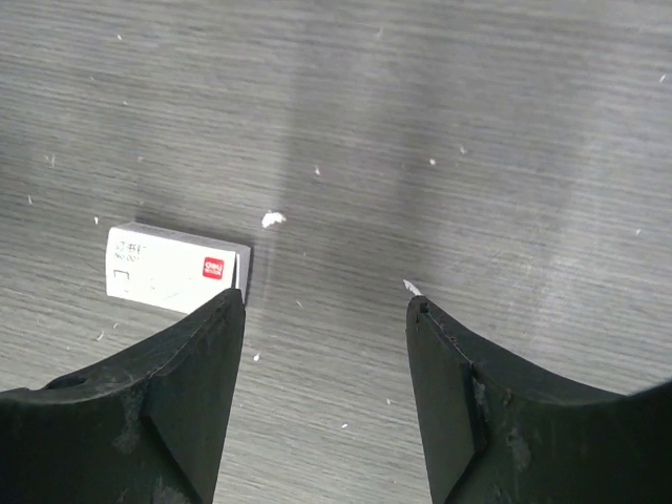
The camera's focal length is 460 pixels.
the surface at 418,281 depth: 0.18 m.
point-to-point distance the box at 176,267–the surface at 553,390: 0.15 m.
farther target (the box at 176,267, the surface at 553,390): The box at 176,267.
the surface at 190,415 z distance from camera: 0.09 m.
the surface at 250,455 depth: 0.21 m.
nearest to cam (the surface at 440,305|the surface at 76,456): The surface at 76,456.
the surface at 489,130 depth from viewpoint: 0.17 m.
